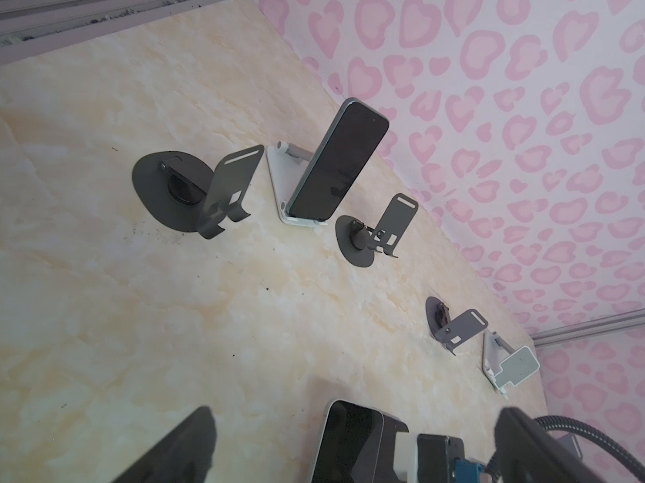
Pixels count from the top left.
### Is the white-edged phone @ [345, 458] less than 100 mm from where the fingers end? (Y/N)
N

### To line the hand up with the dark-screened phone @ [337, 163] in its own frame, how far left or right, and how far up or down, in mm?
16 mm to the left and 28 mm up

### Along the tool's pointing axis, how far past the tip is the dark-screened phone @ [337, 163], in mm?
around 283 mm

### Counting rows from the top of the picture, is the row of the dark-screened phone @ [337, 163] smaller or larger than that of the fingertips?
smaller

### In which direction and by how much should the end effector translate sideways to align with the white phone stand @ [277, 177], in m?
0.096 m to the left

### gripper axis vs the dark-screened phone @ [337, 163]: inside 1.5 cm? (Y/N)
N

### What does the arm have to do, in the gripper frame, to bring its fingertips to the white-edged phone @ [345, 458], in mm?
7 mm to the left, 227 mm down and 125 mm forward

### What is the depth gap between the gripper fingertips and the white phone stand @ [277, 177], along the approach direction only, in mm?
around 325 mm

